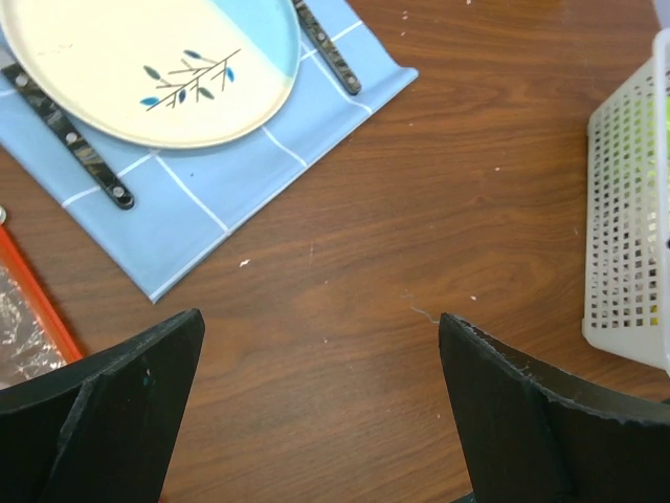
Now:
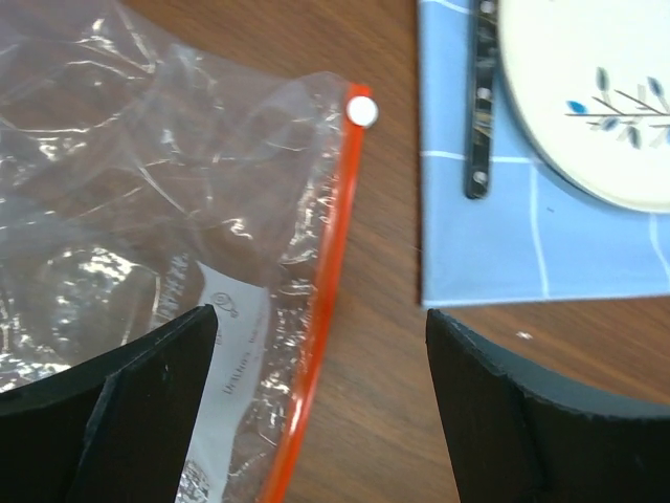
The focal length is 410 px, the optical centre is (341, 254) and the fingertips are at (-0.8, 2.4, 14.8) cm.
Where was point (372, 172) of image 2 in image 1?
[39, 245]
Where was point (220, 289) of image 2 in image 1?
out of view
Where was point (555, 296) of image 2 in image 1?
[233, 226]
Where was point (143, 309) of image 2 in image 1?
out of view
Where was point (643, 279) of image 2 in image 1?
[285, 171]
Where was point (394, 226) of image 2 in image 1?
[89, 267]
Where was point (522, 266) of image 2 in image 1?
[198, 223]
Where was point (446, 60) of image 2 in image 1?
[25, 134]
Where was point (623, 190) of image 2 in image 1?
[226, 128]
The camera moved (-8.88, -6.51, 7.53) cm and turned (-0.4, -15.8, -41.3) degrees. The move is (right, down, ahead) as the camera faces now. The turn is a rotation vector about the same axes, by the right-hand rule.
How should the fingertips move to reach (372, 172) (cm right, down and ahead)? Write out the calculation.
Match in image 1: (39, 245)
Lens distortion: small
Corrected for the turn = (39, 245) rotated by (0.4, 15.8, 41.3) degrees = (247, 107)
Parallax in x = 247 − 372 = -125 px
Pixels from centre = 247 − 341 = -94 px
Depth = (focal length × move right − pixels from centre × move ahead) / parallax = (410 × (-8.88) − (-94) × 7.53) / (-125) = (-3640.8 − (-707.82)) / (-125) = -2932.98 / (-125) = 23.5 cm
Right of the camera = (x − centre x) × depth / focal length = (372 − 341) × 23.5 / 410 = 1.8 cm
Down from the camera = (y − centre y) × depth / focal length = (172 − 254) × 23.5 / 410 = -4.7 cm
Offset = (right, down, depth) − fingertips = (1.8, -4.7, 23.5) − (-0.8, 2.4, 14.8) = (2.6, -7.1, 8.7) cm
Would closing now pinch that exact spot? no
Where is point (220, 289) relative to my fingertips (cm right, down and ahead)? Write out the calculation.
Match in image 1: out of view, so can't triangulate
Estimated depth ≈ 21.0 cm
Right of the camera = (x − centre x) × depth / focal length = (220 − 341) × 21.0 / 410 = -6.2 cm
Down from the camera = (y − centre y) × depth / focal length = (289 − 254) × 21.0 / 410 = 1.8 cm
Offset = (right, down, depth) − fingertips = (-6.2, 1.8, 21.0) − (-0.8, 2.4, 14.8) = (-5.4, -0.6, 6.2) cm
Would closing now pinch that exact spot? no
